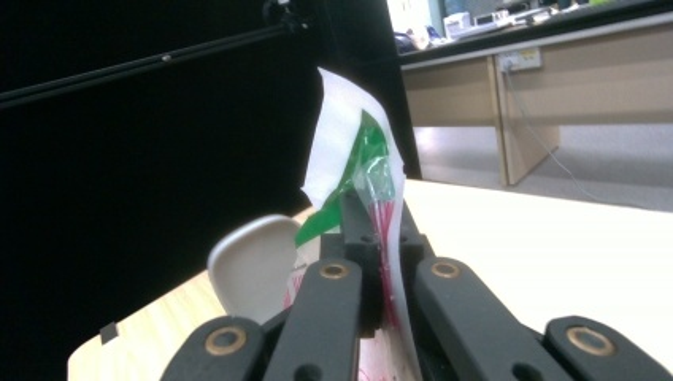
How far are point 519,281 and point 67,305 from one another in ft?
3.675

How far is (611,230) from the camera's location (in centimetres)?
38.6

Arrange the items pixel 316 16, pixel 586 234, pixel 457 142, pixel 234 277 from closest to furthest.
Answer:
pixel 234 277 < pixel 586 234 < pixel 316 16 < pixel 457 142

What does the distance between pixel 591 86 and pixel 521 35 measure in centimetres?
56.8

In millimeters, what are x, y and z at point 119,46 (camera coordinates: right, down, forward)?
(-619, -412, 980)

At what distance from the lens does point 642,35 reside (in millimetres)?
1193

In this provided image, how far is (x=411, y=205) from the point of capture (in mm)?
575

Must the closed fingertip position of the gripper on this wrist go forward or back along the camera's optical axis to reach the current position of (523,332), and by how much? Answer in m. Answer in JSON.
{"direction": "back", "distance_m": 0.059}

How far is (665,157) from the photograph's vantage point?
1.615m

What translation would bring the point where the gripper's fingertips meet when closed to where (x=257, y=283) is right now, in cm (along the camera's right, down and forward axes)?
(-6.3, 5.7, 12.6)

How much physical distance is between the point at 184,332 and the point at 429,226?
1.188 ft

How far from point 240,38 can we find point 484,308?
1.254 metres

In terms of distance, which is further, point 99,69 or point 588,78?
point 588,78

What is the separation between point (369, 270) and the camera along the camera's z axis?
0.265ft

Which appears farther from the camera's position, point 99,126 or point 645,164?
point 645,164

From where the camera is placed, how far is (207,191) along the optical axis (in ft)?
3.681

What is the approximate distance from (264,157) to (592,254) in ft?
3.367

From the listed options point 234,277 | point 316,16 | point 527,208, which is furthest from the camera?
point 316,16

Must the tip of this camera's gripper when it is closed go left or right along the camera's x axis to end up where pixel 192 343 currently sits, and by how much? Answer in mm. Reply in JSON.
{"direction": "left", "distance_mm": 32}

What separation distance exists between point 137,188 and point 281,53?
0.665 m

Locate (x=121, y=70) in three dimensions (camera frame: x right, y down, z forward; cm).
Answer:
(-60.4, -33.8, 96.4)

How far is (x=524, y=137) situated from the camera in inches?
69.53

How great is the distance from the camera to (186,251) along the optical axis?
1.100 metres

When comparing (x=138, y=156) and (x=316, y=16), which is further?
(x=316, y=16)

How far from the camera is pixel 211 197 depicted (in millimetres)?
1132

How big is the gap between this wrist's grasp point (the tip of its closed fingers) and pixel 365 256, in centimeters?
3.3

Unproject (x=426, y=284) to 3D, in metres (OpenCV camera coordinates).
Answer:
(0.017, 0.018, 0.066)
